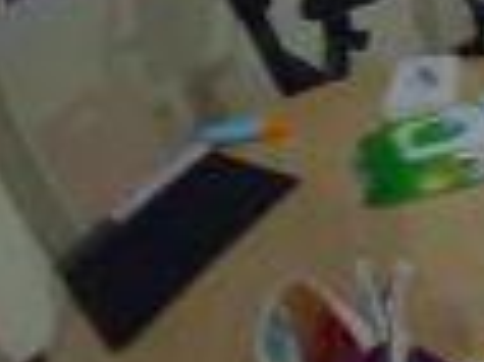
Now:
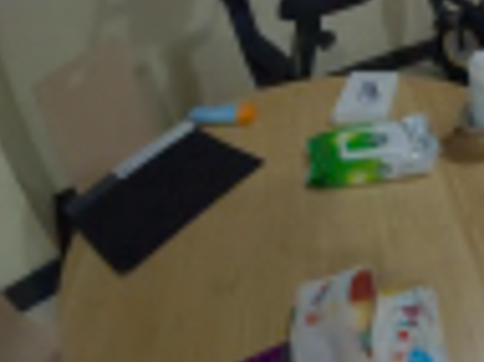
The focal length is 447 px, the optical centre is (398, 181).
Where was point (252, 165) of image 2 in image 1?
[286, 186]
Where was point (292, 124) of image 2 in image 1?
[334, 129]
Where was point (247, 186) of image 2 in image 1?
[281, 213]
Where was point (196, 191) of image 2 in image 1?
[213, 227]
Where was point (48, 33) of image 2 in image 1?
[55, 79]
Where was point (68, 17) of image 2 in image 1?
[75, 60]
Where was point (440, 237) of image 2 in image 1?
out of view
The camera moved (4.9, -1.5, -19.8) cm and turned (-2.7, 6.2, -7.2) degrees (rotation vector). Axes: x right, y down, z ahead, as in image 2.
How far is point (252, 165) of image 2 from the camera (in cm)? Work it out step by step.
Match in image 1: (286, 186)
Lens distortion: too large to triangulate
Depth ≈ 73.6 cm
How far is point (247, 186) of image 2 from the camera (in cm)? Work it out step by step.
Match in image 1: (281, 213)
Lens distortion: too large to triangulate
Depth ≈ 70.1 cm
